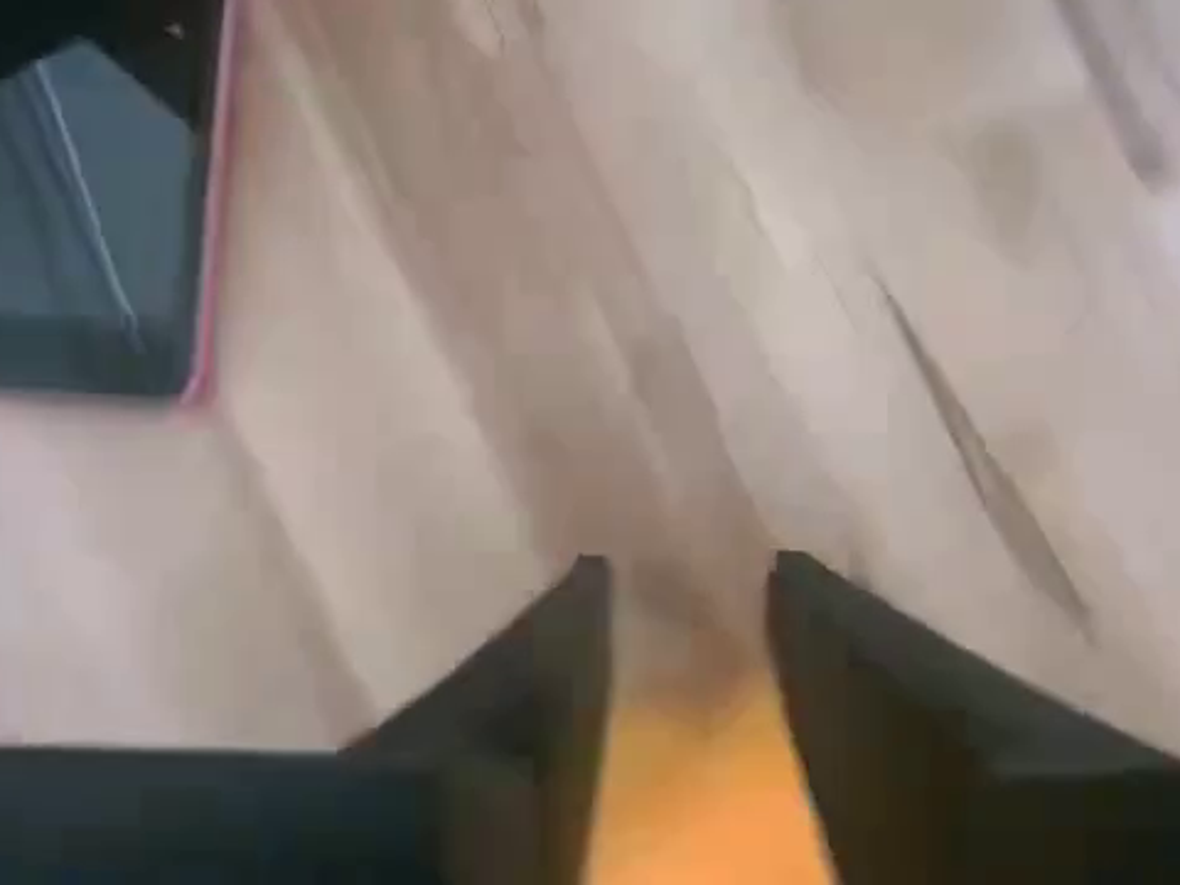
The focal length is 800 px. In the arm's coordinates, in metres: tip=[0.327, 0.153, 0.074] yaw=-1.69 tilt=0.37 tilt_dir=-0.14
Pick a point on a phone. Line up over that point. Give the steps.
Phone: at (57, 99)
Going straight down, the gripper lands at: (654, 526)
Error right in the picture ≈ -0.140 m
Error up in the picture ≈ 0.099 m
Picture right, in the arm's axes = (cos(yaw), sin(yaw)) = (cos(-1.69), sin(-1.69)) = (-0.119, -0.993)
Picture up, in the arm's axes = (-sin(yaw), cos(yaw)) = (0.993, -0.119)
Move = error right × picture right + error up × picture up = -0.140 × (-0.119, -0.993) + 0.099 × (0.993, -0.119) = (0.115, 0.127) m
Target = tip + move = (0.327, 0.153) + (0.115, 0.127) = (0.442, 0.280) m
Length of the move = √(0.115² + 0.127²) = 0.171 m
Lined up already (within 0.02 m)? 0.171 ≥ 0.02, so no
